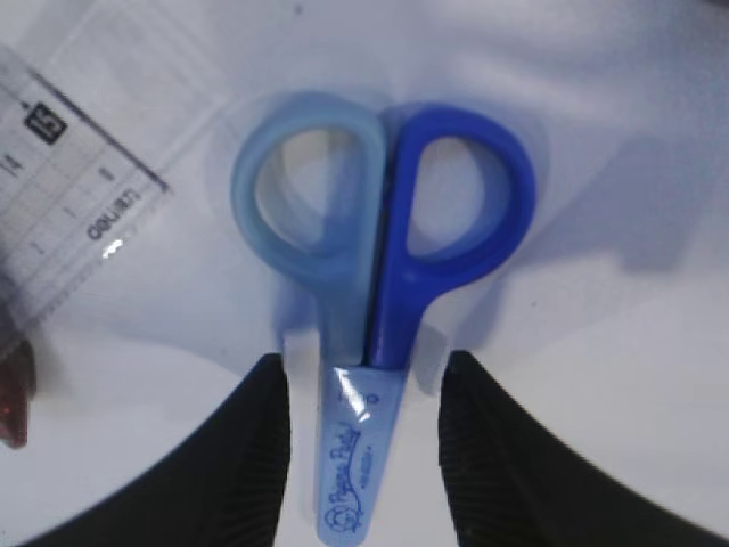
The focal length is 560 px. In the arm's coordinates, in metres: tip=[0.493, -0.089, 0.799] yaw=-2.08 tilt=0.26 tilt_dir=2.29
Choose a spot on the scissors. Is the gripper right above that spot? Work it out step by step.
Scissors: pixel (371, 318)
Going straight down, the gripper lands at: (360, 370)
Error right in the picture ≈ 0.003 m
Error up in the picture ≈ 0.015 m
Picture right, in the arm's axes = (cos(yaw), sin(yaw)) = (cos(-2.08), sin(-2.08)) = (-0.487, -0.873)
Picture up, in the arm's axes = (-sin(yaw), cos(yaw)) = (0.873, -0.487)
Move = error right · picture right + error up · picture up = 0.003 · (-0.487, -0.873) + 0.015 · (0.873, -0.487) = (0.012, -0.010) m
Goal = tip + move = (0.493, -0.089) + (0.012, -0.010) = (0.505, -0.099) m
Distance to move = √(0.012² + (-0.010)²) = 0.016 m
Lined up (within 0.02 m)? 0.016 < 0.02, so yes
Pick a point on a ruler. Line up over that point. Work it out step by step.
Ruler: pixel (67, 182)
Going straight down, the gripper lands at: (360, 370)
Error right in the picture ≈ -0.046 m
Error up in the picture ≈ 0.049 m
Picture right, in the arm's axes = (cos(yaw), sin(yaw)) = (cos(-2.08), sin(-2.08)) = (-0.487, -0.873)
Picture up, in the arm's axes = (-sin(yaw), cos(yaw)) = (0.873, -0.487)
Move = error right · picture right + error up · picture up = -0.046 · (-0.487, -0.873) + 0.049 · (0.873, -0.487) = (0.065, 0.016) m
Goal = tip + move = (0.493, -0.089) + (0.065, 0.016) = (0.558, -0.073) m
Distance to move = √(0.065² + 0.016²) = 0.067 m
Lined up already (within 0.02 m)? 0.067 ≥ 0.02, so no
